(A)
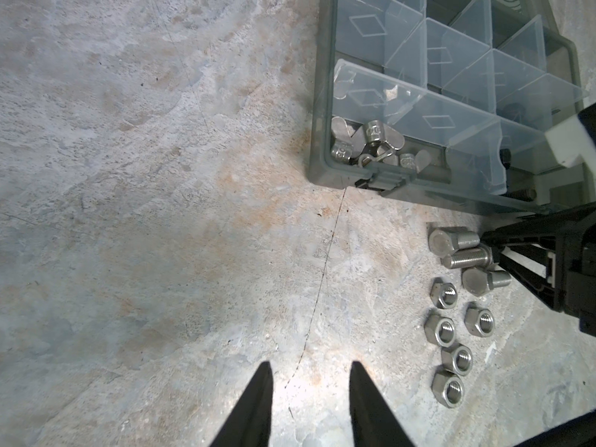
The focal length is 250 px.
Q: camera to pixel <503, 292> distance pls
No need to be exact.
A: Close to 253 millimeters.
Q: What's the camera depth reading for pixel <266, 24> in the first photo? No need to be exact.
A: 224 millimeters.
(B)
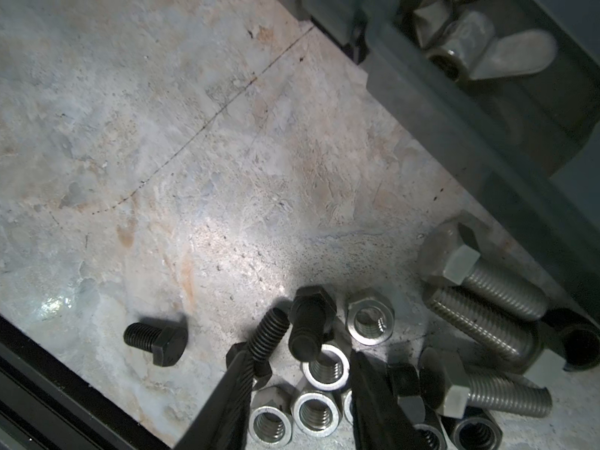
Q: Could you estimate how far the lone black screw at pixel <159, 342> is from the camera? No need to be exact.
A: About 130 millimeters from the camera.
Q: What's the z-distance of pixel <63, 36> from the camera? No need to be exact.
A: About 130 millimeters.
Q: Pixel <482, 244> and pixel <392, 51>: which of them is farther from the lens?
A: Pixel <482, 244>.
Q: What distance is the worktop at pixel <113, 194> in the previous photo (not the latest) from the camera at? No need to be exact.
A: Around 174 millimeters.
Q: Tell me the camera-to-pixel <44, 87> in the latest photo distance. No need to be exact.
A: Maybe 136 millimeters.
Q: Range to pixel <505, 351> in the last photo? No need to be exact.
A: Approximately 105 millimeters.
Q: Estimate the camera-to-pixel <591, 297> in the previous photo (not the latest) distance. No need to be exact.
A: 159 millimeters, roughly.
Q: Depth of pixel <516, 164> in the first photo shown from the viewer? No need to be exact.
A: The depth is 274 millimeters.
